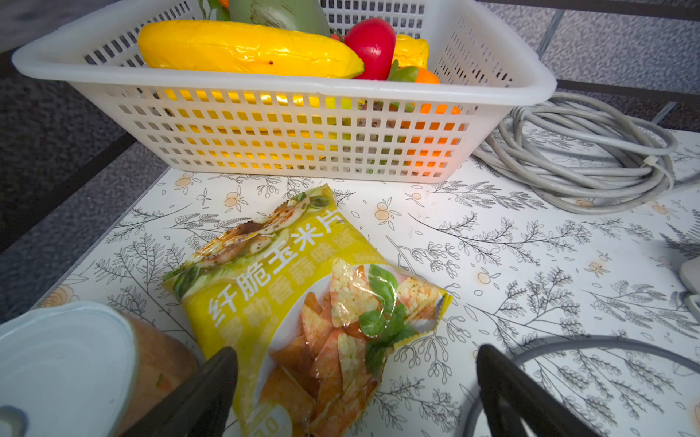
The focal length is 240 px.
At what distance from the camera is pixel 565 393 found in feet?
0.477

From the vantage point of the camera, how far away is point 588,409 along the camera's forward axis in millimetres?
141

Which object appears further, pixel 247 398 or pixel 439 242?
pixel 439 242

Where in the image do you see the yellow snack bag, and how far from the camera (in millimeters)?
[288, 288], 132 millimeters

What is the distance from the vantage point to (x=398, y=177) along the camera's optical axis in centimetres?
23.2

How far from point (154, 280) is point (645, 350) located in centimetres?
33.8

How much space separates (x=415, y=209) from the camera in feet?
0.748

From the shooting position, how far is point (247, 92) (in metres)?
0.155

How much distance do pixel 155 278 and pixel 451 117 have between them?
9.19 inches

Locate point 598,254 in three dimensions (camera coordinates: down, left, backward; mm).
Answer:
(29, -205, -206)

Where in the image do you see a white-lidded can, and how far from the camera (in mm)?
[64, 363], 92 mm

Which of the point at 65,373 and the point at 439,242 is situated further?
the point at 439,242

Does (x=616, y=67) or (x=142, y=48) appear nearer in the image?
(x=142, y=48)

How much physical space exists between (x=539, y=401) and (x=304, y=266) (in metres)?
0.108

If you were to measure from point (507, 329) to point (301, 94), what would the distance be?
7.71 inches

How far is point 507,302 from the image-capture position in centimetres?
17.8

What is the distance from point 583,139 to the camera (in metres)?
0.296

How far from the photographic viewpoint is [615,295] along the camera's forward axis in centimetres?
18.4

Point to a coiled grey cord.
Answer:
(583, 158)

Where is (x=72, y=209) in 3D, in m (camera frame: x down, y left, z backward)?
(-0.006, 0.245, -0.214)
